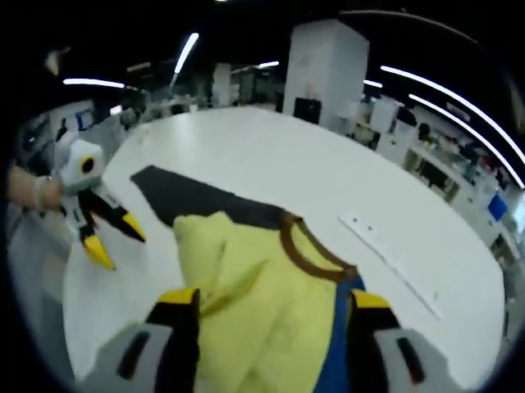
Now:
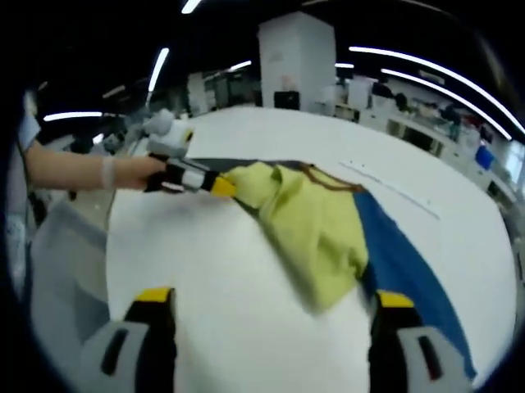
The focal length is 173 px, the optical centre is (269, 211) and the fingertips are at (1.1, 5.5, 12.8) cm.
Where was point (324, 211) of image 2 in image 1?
[282, 322]
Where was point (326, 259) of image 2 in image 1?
out of view
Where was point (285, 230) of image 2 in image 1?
[214, 348]
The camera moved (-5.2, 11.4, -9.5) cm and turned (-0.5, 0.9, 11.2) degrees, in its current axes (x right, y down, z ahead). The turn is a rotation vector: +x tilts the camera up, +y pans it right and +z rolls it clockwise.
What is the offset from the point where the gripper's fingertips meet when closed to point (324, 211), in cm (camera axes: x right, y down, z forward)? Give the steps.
Same point in image 1: (282, 322)
Lens distortion: too large to triangulate
Depth by eye ≈ 26.5 cm
Right of the camera ≈ 8.7 cm
Down from the camera ≈ 0.0 cm
Offset = (right, down, depth) − fingertips = (8.7, 0.0, 26.5) − (1.1, 5.5, 12.8) = (7.6, -5.5, 13.7) cm
Is that point where the fingertips would close? no
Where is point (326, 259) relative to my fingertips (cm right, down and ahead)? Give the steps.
Same point in image 1: out of view, so can't triangulate
Depth by eye ≈ 19.0 cm
Right of the camera ≈ 6.6 cm
Down from the camera ≈ 5.6 cm
Offset = (right, down, depth) − fingertips = (6.6, 5.6, 19.0) − (1.1, 5.5, 12.8) = (5.5, 0.1, 6.2) cm
Is that point where the fingertips would close? no
